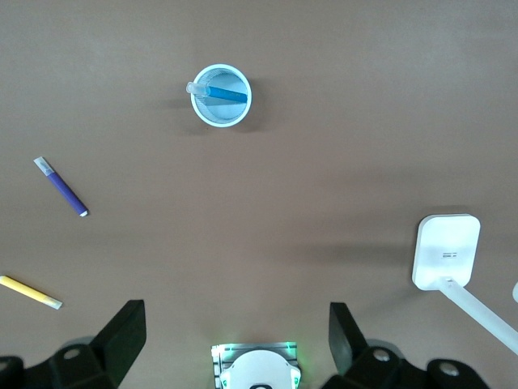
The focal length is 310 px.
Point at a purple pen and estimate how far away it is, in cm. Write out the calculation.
Pixel: (53, 176)
Edges: (37, 158), (86, 214)
Span in the image = √((86 − 37)² + (214 − 158)²) = 74 px
Physical span ≈ 13.4 cm
Depth = focal length × physical span ÷ span in the image = 310 × 13.4 ÷ 74 = 56.1 cm
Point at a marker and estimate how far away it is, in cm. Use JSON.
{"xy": [6, 281], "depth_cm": 64.8}
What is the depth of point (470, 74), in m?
0.553
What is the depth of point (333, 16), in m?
0.522
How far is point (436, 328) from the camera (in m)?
0.713
